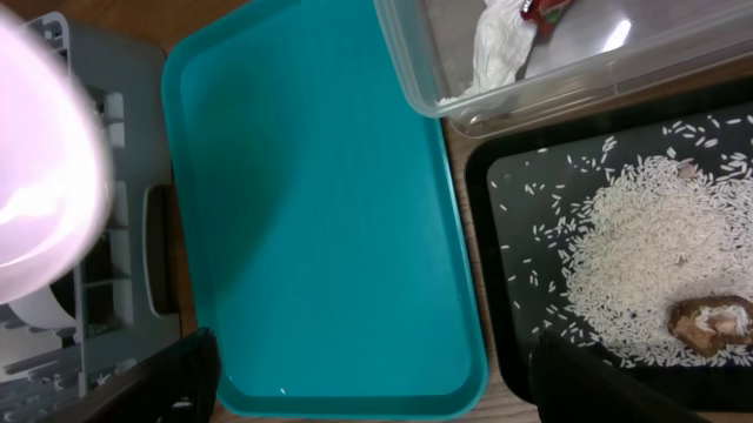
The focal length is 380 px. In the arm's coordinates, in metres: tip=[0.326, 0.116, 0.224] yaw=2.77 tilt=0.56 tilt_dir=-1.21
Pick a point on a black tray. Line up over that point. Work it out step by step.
Black tray: pixel (707, 388)
Spot straight below the gripper: (484, 247)
Offset right in the picture: about 0.144 m
Offset up in the picture: about -0.085 m
Picture right, in the arm's axes = (cos(yaw), sin(yaw)) = (cos(2.77), sin(2.77)) = (-0.932, 0.363)
Picture up, in the arm's axes = (-sin(yaw), cos(yaw)) = (-0.363, -0.932)
Move = offset right * picture right + offset up * picture up = 0.144 * (-0.932, 0.363) + (-0.085) * (-0.363, -0.932) = (-0.103, 0.131) m
Target = tip + move = (0.326, 0.116) + (-0.103, 0.131) = (0.223, 0.247) m
Distance to move = sqrt((-0.103)^2 + 0.131^2) = 0.167 m
Lined up already (within 0.02 m)? 0.167 >= 0.02, so no
